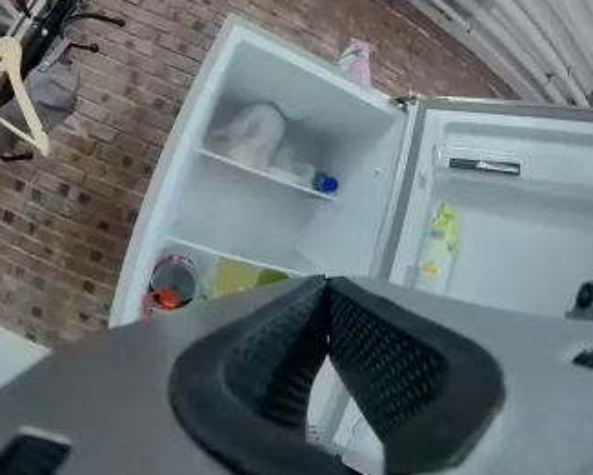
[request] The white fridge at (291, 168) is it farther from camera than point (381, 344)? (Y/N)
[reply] Y
